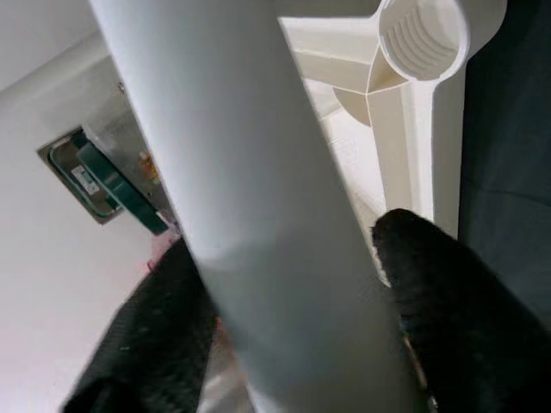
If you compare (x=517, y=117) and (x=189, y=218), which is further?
(x=517, y=117)

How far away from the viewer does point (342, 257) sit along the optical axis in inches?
2.87

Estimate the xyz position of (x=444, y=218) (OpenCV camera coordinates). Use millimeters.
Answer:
(136, 10, 289)

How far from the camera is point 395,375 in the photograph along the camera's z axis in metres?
0.07

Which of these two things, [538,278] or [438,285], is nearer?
[438,285]

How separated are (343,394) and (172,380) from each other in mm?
34

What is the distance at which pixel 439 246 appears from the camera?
78 mm

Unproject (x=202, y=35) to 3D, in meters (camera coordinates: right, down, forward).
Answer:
(-0.015, -0.034, 0.070)

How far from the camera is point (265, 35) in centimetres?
7.3

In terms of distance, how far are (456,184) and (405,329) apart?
0.738 feet

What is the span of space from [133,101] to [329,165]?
4.5cm

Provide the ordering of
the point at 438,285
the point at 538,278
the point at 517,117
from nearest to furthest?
1. the point at 438,285
2. the point at 517,117
3. the point at 538,278

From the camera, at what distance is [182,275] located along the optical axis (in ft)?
0.23

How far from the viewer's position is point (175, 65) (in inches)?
2.79

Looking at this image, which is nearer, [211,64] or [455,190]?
[211,64]

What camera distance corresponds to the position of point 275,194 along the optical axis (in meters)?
0.07

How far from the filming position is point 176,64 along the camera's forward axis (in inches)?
2.79

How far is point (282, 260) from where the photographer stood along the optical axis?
70 mm

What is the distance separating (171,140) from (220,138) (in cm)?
1.1

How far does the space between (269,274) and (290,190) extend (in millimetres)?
17

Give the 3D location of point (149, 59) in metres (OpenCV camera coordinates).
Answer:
(-0.027, -0.030, 0.072)

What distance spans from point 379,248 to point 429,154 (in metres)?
0.19

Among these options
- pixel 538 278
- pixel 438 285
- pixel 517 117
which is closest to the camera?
pixel 438 285
